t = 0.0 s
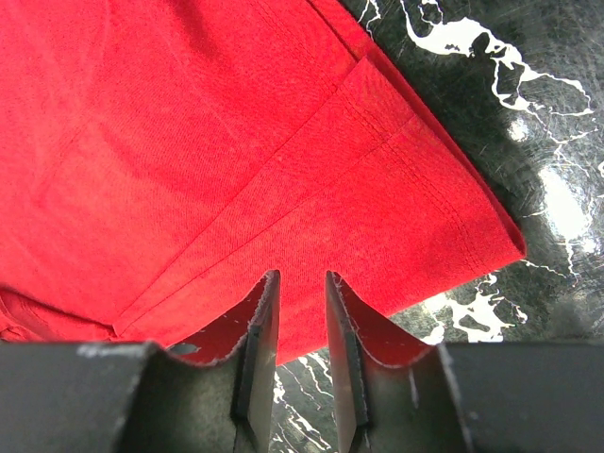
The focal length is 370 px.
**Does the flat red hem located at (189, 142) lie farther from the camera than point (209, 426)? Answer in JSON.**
{"result": true}

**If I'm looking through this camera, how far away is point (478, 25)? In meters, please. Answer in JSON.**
{"result_m": 0.161}

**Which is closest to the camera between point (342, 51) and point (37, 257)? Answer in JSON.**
{"result": "point (342, 51)"}

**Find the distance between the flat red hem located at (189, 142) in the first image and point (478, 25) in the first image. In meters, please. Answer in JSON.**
{"result_m": 0.182}

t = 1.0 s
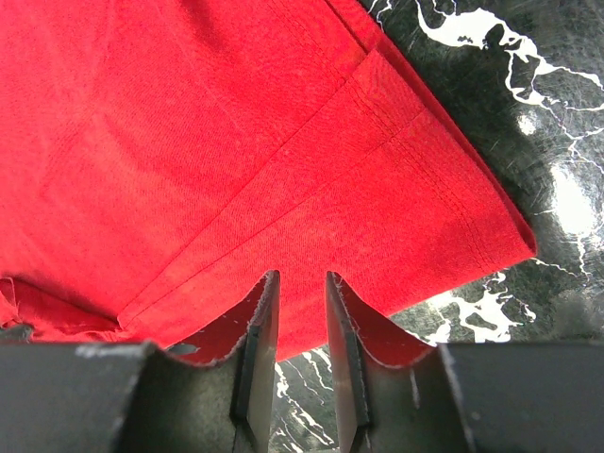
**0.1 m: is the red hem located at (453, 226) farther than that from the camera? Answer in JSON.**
{"result": true}

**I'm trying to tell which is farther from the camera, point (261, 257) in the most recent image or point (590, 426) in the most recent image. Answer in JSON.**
{"result": "point (261, 257) in the most recent image"}

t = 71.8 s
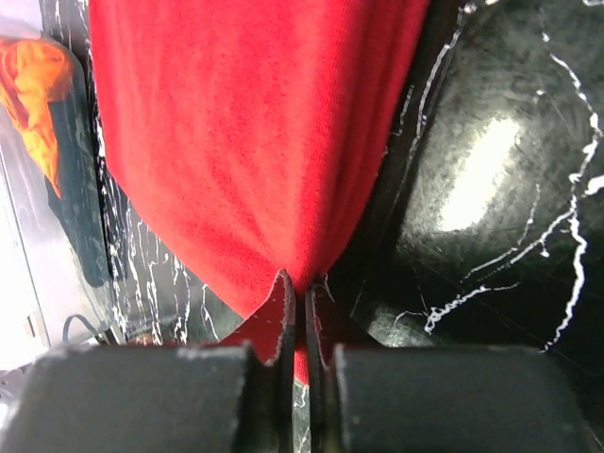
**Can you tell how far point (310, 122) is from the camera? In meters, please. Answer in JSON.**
{"result_m": 0.114}

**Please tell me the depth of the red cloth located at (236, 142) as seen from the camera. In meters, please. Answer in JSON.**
{"result_m": 0.158}

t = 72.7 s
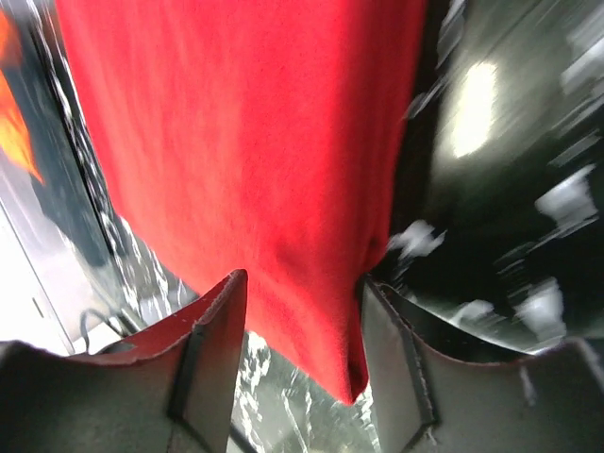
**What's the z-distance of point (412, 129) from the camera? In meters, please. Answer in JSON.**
{"result_m": 0.112}

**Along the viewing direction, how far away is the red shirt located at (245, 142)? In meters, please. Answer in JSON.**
{"result_m": 0.149}

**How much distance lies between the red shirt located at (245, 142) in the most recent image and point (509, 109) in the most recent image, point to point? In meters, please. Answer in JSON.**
{"result_m": 0.095}

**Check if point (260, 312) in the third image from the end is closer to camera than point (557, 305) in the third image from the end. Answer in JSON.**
{"result": true}

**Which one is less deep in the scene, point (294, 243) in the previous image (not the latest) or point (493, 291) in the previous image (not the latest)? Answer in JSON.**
{"result": "point (493, 291) in the previous image (not the latest)"}

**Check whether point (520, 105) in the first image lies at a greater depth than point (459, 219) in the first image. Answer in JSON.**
{"result": false}

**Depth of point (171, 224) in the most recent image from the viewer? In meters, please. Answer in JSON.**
{"result_m": 0.238}

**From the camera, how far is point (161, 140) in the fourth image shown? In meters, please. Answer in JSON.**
{"result_m": 0.205}

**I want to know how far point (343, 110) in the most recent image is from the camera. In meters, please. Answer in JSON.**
{"result_m": 0.109}

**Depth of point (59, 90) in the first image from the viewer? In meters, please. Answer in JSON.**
{"result_m": 0.285}

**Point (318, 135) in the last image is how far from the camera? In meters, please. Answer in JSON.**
{"result_m": 0.118}

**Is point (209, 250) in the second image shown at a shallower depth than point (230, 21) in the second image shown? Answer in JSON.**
{"result": false}

